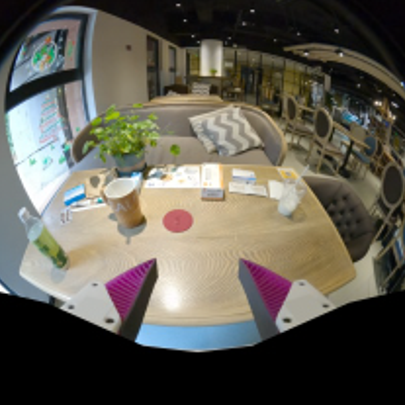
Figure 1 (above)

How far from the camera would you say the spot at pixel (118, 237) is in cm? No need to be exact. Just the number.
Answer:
44
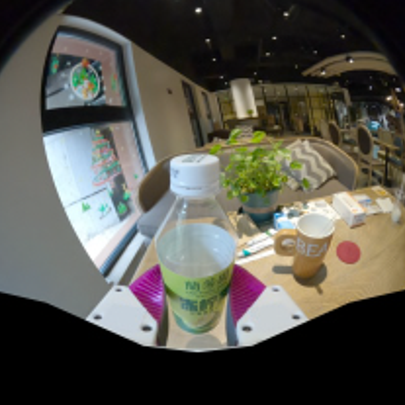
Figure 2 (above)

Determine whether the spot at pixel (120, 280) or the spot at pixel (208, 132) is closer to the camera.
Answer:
spot at pixel (120, 280)
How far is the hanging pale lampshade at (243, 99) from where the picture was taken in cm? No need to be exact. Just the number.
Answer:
435
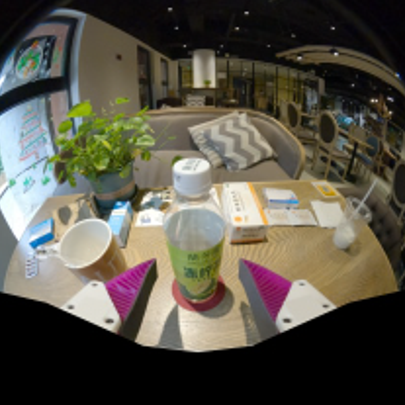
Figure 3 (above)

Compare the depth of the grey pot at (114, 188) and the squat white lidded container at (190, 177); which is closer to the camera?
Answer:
squat white lidded container
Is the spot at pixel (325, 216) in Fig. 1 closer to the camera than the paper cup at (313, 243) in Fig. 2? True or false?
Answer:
False.
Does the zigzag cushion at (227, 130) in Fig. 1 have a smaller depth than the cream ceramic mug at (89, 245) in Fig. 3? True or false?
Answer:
False.
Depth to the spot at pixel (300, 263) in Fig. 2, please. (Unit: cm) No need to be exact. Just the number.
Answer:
30
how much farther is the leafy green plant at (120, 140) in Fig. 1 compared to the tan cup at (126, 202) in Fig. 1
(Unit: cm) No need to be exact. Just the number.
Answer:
13
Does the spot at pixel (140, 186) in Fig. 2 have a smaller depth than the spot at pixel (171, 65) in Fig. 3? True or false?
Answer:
True.
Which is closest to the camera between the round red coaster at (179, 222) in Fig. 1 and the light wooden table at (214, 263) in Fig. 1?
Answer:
light wooden table
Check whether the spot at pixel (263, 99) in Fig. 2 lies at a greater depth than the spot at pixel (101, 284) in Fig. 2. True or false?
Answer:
True.
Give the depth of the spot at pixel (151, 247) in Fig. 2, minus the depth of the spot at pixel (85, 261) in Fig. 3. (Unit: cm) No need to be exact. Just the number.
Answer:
35
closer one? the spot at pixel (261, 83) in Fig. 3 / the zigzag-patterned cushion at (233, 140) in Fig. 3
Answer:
zigzag-patterned cushion at (233, 140) in Fig. 3
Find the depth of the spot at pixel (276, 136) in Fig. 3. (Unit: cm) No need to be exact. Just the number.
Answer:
112
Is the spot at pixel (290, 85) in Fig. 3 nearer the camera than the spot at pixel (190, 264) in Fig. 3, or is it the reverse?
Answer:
spot at pixel (190, 264) in Fig. 3
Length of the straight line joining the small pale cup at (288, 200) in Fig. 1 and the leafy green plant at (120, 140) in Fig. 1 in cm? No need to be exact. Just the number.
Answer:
61
